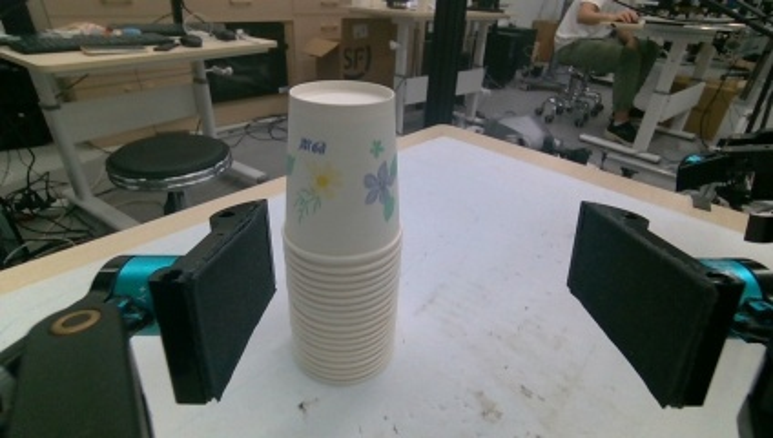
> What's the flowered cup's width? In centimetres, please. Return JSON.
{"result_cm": 5.6}
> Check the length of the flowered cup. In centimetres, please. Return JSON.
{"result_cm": 9.3}
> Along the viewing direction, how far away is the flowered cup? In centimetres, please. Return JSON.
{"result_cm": 20.1}
